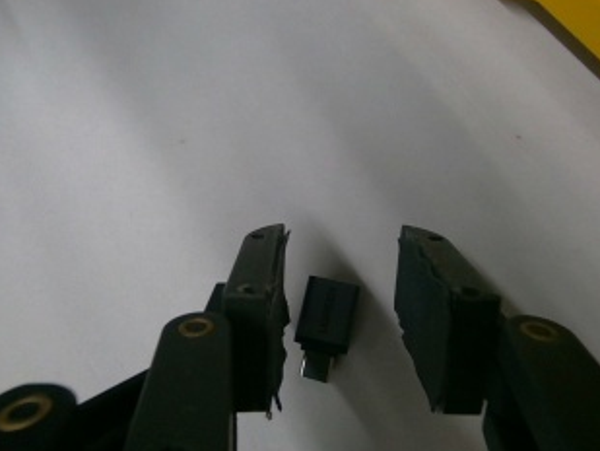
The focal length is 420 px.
Q: Tell me the distance from the camera to the spot at pixel (158, 240). (in cm)
A: Approximately 13.2 centimeters.
Q: distance camera the spot at pixel (146, 168)
(in cm)
A: Approximately 13.9 centimeters.
Q: what is distance of the spot at pixel (43, 102) to the camera
(in cm)
A: Approximately 15.2 centimeters.
Q: Distance from camera to the spot at pixel (4, 199): does it exceed 20 centimeters?
A: No.
Q: Estimate how far from the lens the spot at pixel (249, 434) is. (in cm)
A: Approximately 11.2 centimeters.
Q: what depth is the spot at pixel (179, 154) at
(in cm)
A: Approximately 14.0 centimeters.
